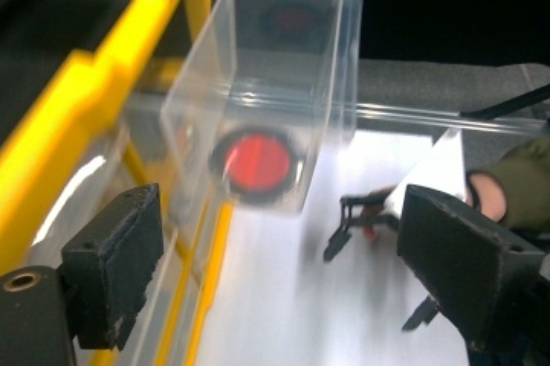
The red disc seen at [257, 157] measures 37 millimeters across.
